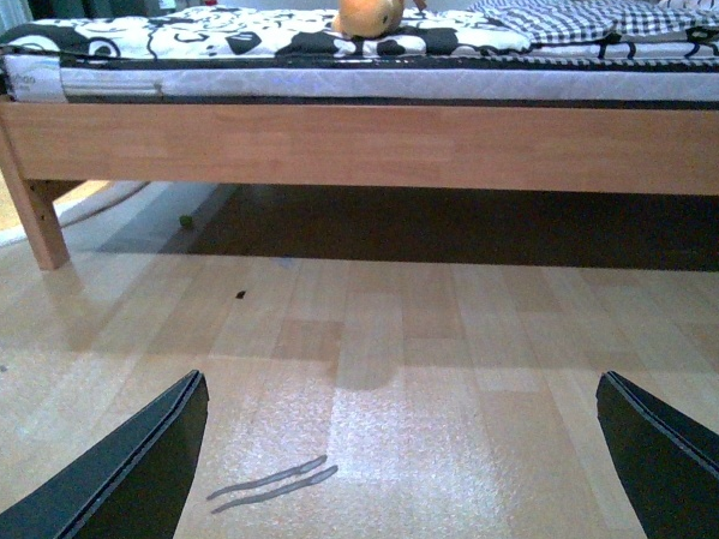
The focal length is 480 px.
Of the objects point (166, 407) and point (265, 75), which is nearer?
point (166, 407)

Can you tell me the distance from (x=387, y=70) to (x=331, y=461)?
2.456ft

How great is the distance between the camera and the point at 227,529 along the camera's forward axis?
0.625m

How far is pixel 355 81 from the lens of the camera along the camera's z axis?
0.984 metres

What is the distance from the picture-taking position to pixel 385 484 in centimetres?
69.2

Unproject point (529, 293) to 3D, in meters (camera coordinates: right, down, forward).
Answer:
(0.406, 0.058, 1.135)

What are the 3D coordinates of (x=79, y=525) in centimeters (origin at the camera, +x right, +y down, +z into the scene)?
(-3.8, 3.5, 6.4)

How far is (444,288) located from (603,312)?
35.8cm

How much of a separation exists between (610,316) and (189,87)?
3.421 ft

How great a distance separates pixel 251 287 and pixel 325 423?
464 mm

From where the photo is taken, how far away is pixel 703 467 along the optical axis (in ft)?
0.244

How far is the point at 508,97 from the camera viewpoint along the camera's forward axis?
98.4cm

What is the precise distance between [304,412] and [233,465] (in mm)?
151

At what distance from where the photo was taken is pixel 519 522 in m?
0.632

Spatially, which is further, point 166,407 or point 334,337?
point 334,337

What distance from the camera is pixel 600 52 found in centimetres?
95.5

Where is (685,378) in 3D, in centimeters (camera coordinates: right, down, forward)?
(61.8, 20.7, 89.0)

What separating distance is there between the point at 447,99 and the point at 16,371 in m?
1.012

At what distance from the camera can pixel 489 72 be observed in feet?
3.164

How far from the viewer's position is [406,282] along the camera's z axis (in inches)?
46.33
